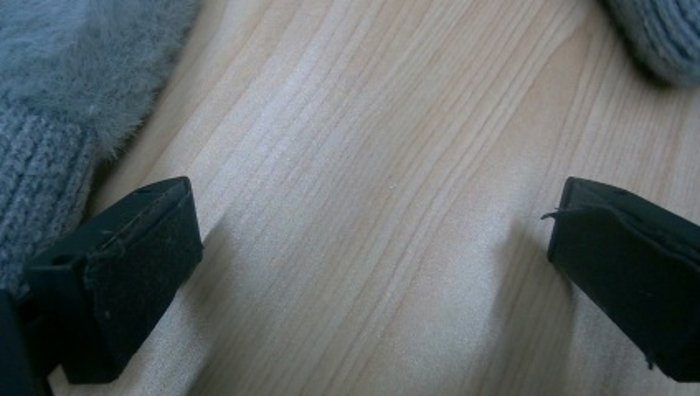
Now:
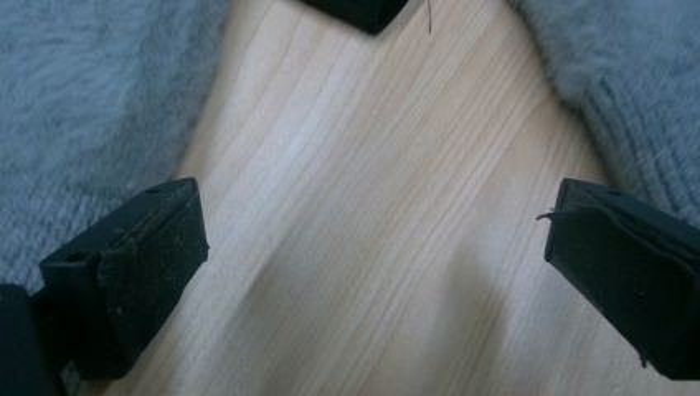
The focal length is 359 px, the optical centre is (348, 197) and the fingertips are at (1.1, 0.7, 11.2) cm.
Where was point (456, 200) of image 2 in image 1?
[476, 141]
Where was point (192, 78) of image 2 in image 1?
[170, 3]
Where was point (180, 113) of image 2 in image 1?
[156, 38]
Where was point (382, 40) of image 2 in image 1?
out of view
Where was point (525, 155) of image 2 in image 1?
[553, 92]
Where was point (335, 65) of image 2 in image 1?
[335, 1]
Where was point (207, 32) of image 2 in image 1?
out of view
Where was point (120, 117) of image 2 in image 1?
[79, 26]
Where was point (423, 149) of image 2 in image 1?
[436, 87]
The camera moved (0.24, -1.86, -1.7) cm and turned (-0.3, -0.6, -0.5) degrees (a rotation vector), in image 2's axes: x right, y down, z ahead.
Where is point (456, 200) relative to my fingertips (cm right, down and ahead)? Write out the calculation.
Match in image 1: (476, 141)
Lens distortion: small
Corrected for the turn = (476, 141) rotated by (0.3, 0.6, 0.5) degrees = (481, 140)
Disparity in y = 140 - 200 = -60 px
Pixels from centre = 140 - 197 = -57 px
Depth = (focal length · move down - pixels from centre · move ahead) / disparity = (359 · (-1.86) - (-57) · (-1.7)) / (-60) = (-667.74 - 96.9) / (-60) = -764.64 / (-60) = 12.7 cm
Right of the camera = (x - centre x) · depth / focal length = (456 - 348) · 12.7 / 359 = 3.8 cm
Down from the camera = (y - centre y) · depth / focal length = (200 - 197) · 12.7 / 359 = 0.1 cm
From the fingertips = (right, down, depth) - fingertips = (3.8, 0.1, 12.7) - (1.1, 0.7, 11.2) = (2.7, -0.6, 1.5) cm
If I closed now, would that point be between the fingertips? no
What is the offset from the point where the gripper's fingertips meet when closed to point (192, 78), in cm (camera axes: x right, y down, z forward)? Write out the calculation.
Match in image 1: (170, 3)
Lens distortion: small
Corrected for the turn = (170, 3) rotated by (0.3, 0.6, 0.5) degrees = (176, 0)
Disparity in y = 0 - 78 = -78 px
Pixels from centre = 0 - 197 = -197 px
Depth = (focal length · move down - pixels from centre · move ahead) / disparity = (359 · (-1.86) - (-197) · (-1.7)) / (-78) = (-667.74 - 334.9) / (-78) = -1002.64 / (-78) = 12.9 cm
Right of the camera = (x - centre x) · depth / focal length = (192 - 348) · 12.9 / 359 = -5.6 cm
Down from the camera = (y - centre y) · depth / focal length = (78 - 197) · 12.9 / 359 = -4.3 cm
From the fingertips = (right, down, depth) - fingertips = (-5.6, -4.3, 12.9) - (1.1, 0.7, 11.2) = (-6.7, -5.0, 1.7) cm
If I closed now, would that point be between the fingertips? no
